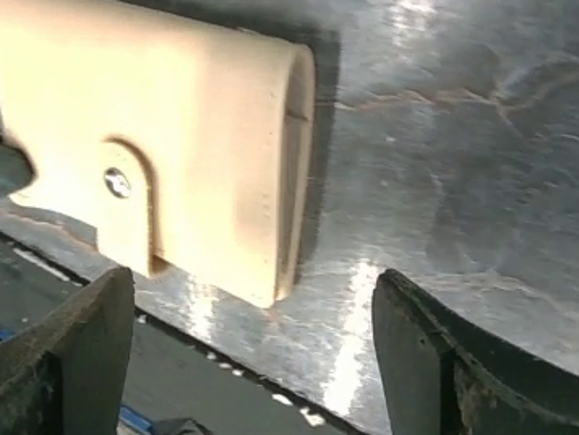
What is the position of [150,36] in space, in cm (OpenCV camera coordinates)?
(-3.4, -4.5, 15.4)

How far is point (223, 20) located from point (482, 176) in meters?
0.074

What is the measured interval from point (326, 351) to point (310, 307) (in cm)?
1.6

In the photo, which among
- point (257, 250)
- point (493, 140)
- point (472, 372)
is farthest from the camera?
point (257, 250)

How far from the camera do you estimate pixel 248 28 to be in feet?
0.517

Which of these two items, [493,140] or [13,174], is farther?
[13,174]

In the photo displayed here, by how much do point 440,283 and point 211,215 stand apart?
0.061 meters

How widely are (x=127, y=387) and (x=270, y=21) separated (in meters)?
0.176

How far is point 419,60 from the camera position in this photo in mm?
139

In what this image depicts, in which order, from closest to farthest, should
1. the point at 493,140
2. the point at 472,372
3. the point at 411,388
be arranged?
the point at 472,372, the point at 411,388, the point at 493,140

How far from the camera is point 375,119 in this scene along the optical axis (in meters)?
0.151

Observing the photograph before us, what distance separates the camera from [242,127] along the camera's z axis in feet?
0.483

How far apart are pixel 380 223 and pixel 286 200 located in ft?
0.084

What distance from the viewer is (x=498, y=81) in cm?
13.3

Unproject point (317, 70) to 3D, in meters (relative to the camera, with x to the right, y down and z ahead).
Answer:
(0.007, -0.035, 0.153)

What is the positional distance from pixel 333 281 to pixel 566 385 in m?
0.101

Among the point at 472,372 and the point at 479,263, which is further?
the point at 479,263

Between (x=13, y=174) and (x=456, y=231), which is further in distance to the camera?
(x=13, y=174)

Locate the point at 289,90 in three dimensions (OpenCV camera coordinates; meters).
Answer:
(0.000, -0.028, 0.141)

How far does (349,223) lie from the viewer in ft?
0.554

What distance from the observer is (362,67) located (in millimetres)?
147

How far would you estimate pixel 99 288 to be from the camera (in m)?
0.129

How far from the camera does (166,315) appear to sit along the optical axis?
23.1cm
